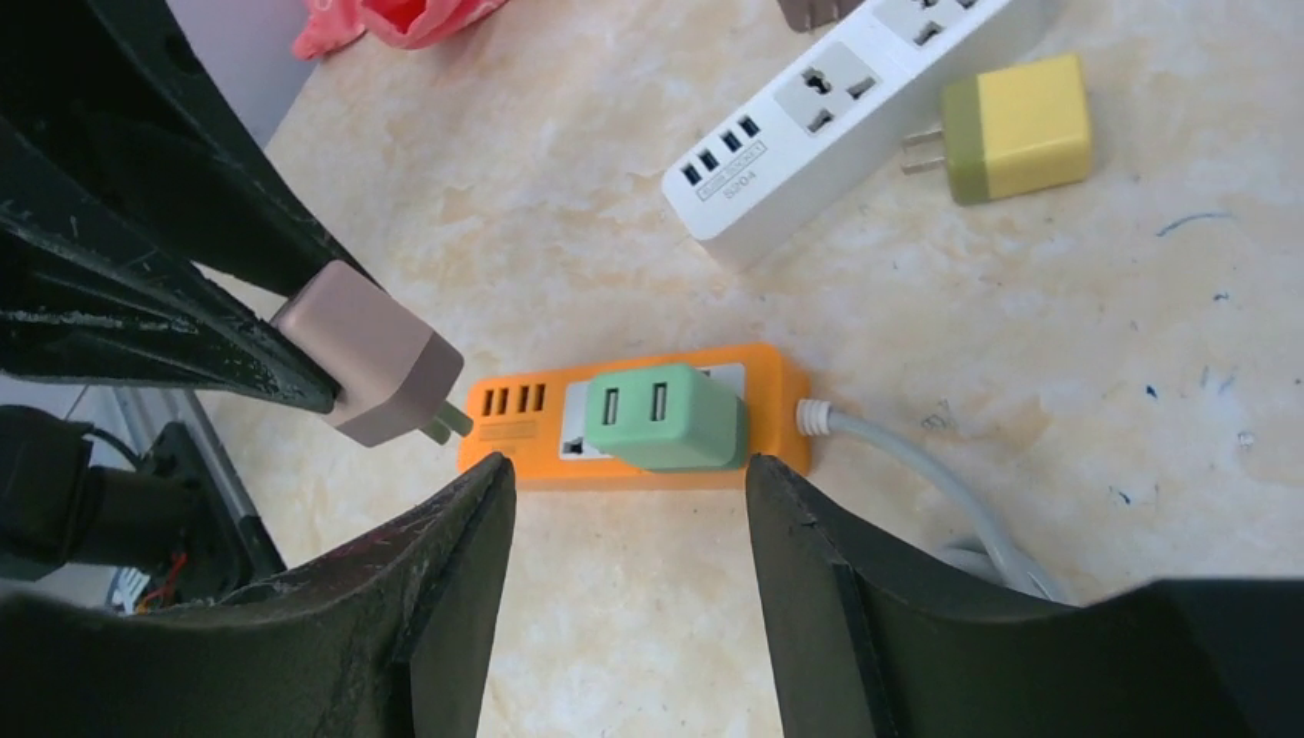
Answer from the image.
Prompt: Sweeping your gaze up the frame from its lower edge, which would you notice first, the teal plug at (663, 414) or the yellow plug at (1017, 119)?
Options: the teal plug | the yellow plug
Response: the teal plug

Prompt: If the arm must grab whichever item is horizontally nearer the left edge of the image, which does it take, the teal plug at (663, 414) or the yellow plug at (1017, 119)?
Options: the teal plug | the yellow plug
Response: the teal plug

Prompt: Placing a thin print of this photo face up on a lightbox and looking down, which side would the yellow plug at (1017, 119) appear on: right or left?
Options: right | left
Response: right

